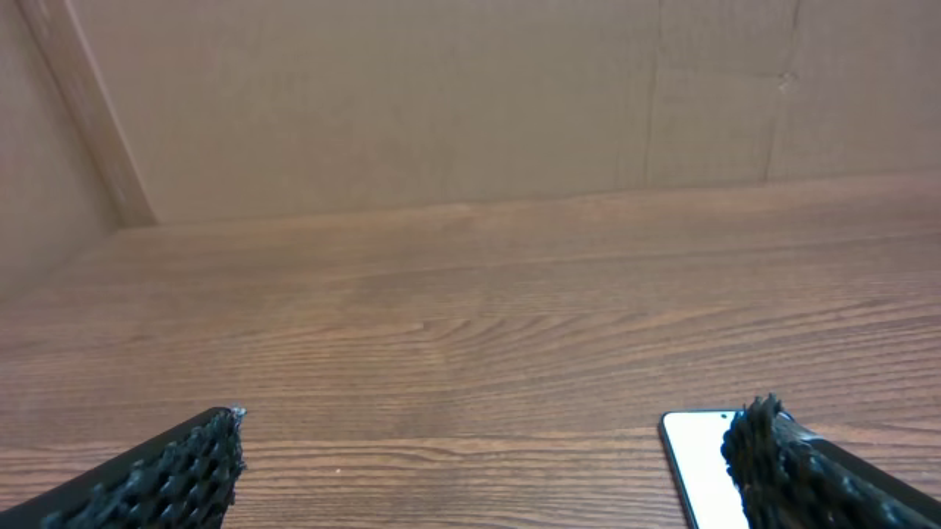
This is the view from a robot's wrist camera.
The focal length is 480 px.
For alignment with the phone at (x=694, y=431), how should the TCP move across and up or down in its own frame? Aligning the claw with the phone at (x=694, y=431) in the end effector's frame takes 13.5 centimeters right and 14.4 centimeters down.
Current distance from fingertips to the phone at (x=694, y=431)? The fingertips are 24.4 centimeters from the phone at (x=694, y=431).
